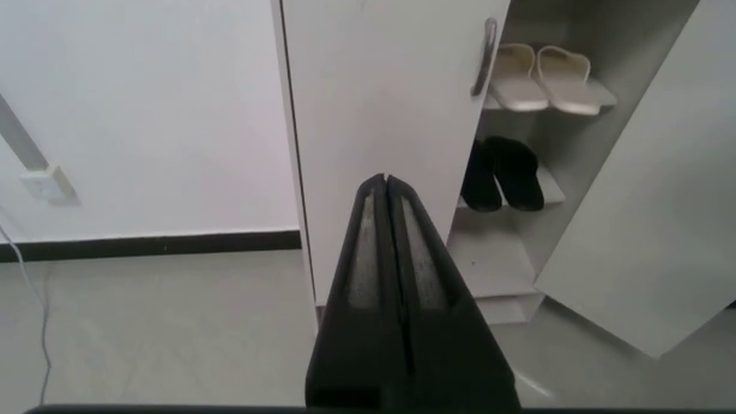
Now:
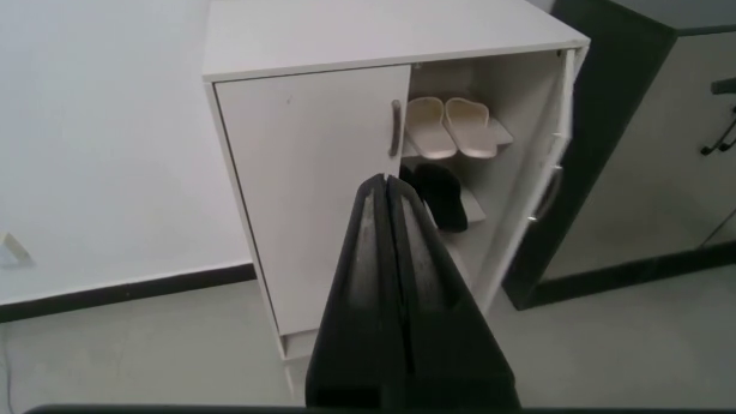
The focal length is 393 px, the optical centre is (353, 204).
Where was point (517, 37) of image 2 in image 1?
out of view
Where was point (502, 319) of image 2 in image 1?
[565, 325]
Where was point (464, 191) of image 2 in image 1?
[541, 168]
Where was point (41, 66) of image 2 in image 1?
out of view
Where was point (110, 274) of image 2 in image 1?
[151, 224]
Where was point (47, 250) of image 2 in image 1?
[92, 189]
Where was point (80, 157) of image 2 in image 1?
[132, 90]
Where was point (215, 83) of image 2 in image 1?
out of view
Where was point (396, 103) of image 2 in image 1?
[491, 25]
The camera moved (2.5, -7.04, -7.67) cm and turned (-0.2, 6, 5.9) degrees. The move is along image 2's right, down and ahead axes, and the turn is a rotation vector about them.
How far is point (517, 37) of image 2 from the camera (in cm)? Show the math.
In image 1: out of view, so can't triangulate
Depth ≈ 46.8 cm
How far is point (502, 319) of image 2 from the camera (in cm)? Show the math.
In image 1: (565, 325)
Lens distortion: small
Corrected for the turn = (565, 325) rotated by (0.2, -6, -5.9) degrees = (525, 298)
Shift in x = 525 − 502 = 23 px
Pixels from centre = 525 − 353 = 172 px
Depth = (focal length × move right − pixels from centre × move ahead) / shift = (393 × 2.5 − 172 × (-7.67)) / 23 = (982.5 − (-1319.24)) / 23 = 2301.74 / 23 = 100.1 cm
